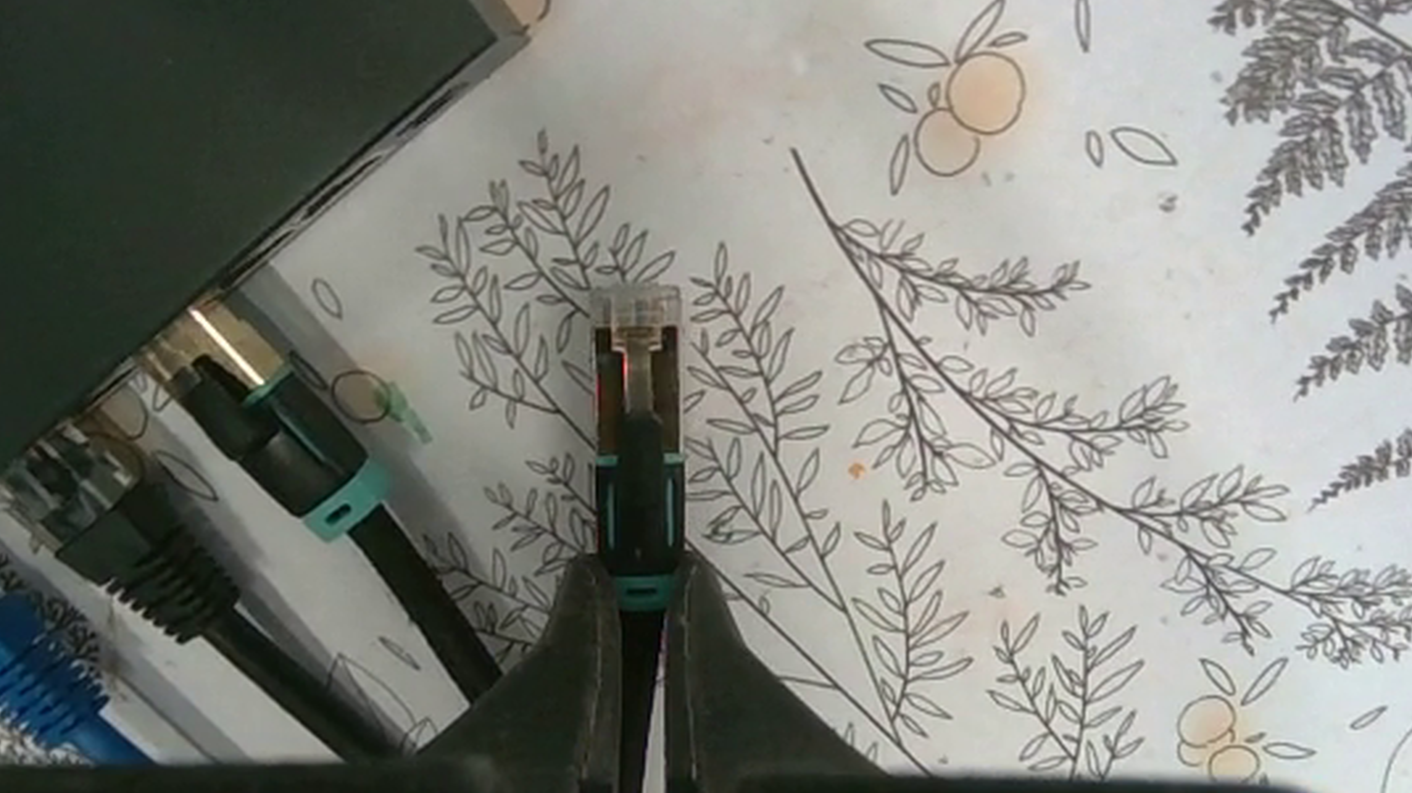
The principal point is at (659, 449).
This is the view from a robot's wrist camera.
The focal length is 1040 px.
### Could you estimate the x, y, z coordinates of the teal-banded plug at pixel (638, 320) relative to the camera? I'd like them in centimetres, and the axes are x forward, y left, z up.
(13.0, 0.3, 1.6)

